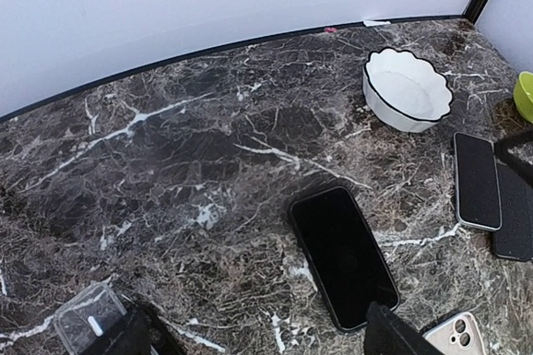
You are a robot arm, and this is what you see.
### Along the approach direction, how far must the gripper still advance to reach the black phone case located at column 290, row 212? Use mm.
215 millimeters

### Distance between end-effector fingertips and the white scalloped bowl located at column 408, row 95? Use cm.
42.9 centimeters

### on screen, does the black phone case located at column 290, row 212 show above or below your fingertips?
above

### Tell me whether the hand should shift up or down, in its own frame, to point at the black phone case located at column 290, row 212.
down

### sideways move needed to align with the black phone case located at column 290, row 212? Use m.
0.037 meters to the right

